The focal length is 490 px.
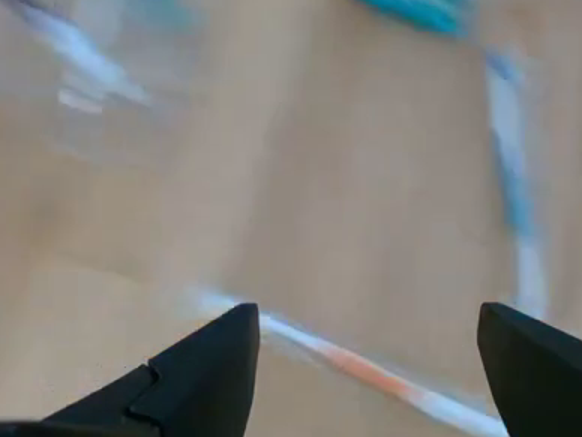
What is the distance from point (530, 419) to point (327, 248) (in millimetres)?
190

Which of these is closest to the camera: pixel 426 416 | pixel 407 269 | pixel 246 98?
pixel 426 416

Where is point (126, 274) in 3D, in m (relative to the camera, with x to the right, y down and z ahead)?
(-0.088, 0.030, 0.268)

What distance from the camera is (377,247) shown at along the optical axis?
0.882 feet

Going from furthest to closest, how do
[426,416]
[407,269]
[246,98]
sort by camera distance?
[246,98] → [407,269] → [426,416]

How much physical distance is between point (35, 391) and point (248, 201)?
0.146 m

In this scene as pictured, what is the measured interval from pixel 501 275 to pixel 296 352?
0.121 metres

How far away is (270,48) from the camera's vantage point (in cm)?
30.4

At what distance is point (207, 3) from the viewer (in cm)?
31.4

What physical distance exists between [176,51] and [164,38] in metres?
0.012

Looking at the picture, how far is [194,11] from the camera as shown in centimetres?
31.2

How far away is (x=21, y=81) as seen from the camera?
11.82 inches

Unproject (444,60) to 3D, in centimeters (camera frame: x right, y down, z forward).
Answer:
(9.6, -9.8, 30.0)

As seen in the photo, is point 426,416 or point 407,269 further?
point 407,269

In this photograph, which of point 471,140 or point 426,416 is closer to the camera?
point 426,416

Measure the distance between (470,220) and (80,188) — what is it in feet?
0.727

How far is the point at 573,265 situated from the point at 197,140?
22.7 cm

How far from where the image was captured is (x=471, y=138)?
0.286 meters

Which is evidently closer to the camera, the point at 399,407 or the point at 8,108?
the point at 399,407

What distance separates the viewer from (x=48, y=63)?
0.303m

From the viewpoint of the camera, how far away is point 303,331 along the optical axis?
257 mm

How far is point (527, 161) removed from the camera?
281mm

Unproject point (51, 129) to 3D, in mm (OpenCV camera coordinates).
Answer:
(-138, -51, 291)
